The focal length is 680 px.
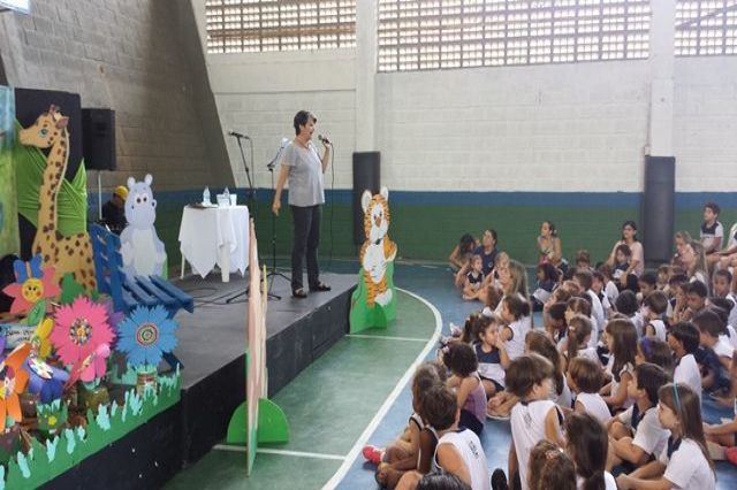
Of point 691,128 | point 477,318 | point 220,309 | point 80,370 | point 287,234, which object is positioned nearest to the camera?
point 80,370

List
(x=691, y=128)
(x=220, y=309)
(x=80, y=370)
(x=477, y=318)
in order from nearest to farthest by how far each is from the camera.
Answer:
(x=80, y=370) → (x=477, y=318) → (x=220, y=309) → (x=691, y=128)

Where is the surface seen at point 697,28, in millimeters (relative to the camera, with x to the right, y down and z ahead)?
(4326, -2856, 8992)

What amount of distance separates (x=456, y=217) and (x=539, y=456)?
7903mm

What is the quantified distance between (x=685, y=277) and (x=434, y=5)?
19.8 feet

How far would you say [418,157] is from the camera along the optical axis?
392 inches

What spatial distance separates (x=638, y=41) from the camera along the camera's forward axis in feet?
30.1

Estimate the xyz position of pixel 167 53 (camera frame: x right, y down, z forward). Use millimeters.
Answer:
(-2823, -2694, 9602)

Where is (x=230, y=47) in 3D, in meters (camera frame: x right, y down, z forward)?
(-2.12, -3.05, 10.55)

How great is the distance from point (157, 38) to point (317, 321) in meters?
5.86

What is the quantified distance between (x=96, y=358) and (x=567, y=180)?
25.4 feet

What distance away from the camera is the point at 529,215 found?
9.56 m

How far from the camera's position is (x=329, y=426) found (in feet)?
12.9

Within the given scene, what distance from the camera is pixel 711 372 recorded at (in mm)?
4164

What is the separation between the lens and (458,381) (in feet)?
11.6

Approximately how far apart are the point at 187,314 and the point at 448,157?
559cm

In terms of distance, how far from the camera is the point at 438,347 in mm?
5480

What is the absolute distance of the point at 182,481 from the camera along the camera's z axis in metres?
3.24

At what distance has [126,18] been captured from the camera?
8.48 m

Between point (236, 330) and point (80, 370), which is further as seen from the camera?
point (236, 330)

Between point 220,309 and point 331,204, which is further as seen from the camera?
point 331,204

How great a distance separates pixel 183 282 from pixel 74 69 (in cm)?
265
